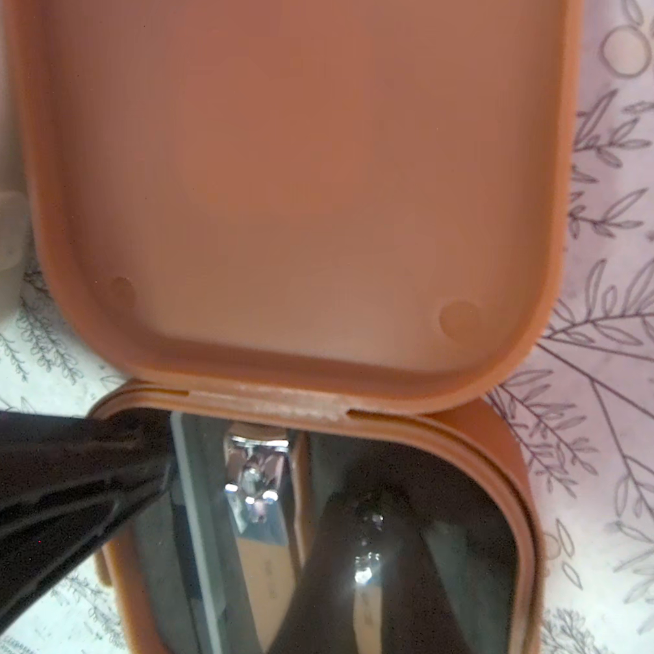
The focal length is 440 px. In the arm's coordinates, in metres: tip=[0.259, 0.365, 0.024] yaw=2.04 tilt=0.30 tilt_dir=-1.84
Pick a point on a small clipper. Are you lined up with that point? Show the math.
Small clipper: pixel (367, 624)
Where the gripper would land: (378, 489)
Gap right in the picture ≈ -0.001 m
Gap up in the picture ≈ -0.033 m
Picture right, in the arm's axes = (cos(yaw), sin(yaw)) = (cos(2.04), sin(2.04)) = (-0.452, 0.892)
Picture up, in the arm's axes = (-sin(yaw), cos(yaw)) = (-0.892, -0.452)
Move = gap right × picture right + gap up × picture up = -0.001 × (-0.452, 0.892) + (-0.033) × (-0.892, -0.452) = (0.030, 0.014) m
New position = tip + move = (0.259, 0.365) + (0.030, 0.014) = (0.289, 0.379) m
Length of the move = √(0.030² + 0.014²) = 0.033 m
Lined up (within 0.02 m)? 0.033 ≥ 0.02, so no
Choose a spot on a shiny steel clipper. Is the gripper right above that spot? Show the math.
Shiny steel clipper: pixel (257, 499)
Where the gripper would land: (378, 489)
Gap right in the picture ≈ -0.023 m
Gap up in the picture ≈ 0.005 m, ignoring height (the point only appears below the landing spot because of the viewpoint)
Picture right, in the arm's axes = (cos(yaw), sin(yaw)) = (cos(2.04), sin(2.04)) = (-0.452, 0.892)
Picture up, in the arm's axes = (-sin(yaw), cos(yaw)) = (-0.892, -0.452)
Move = gap right × picture right + gap up × picture up = -0.023 × (-0.452, 0.892) + 0.005 × (-0.892, -0.452) = (0.006, -0.023) m
New position = tip + move = (0.259, 0.365) + (0.006, -0.023) = (0.265, 0.342) m
Length of the move = √(0.006² + (-0.023)²) = 0.024 m
Lined up (within 0.02 m)? 0.024 ≥ 0.02, so no
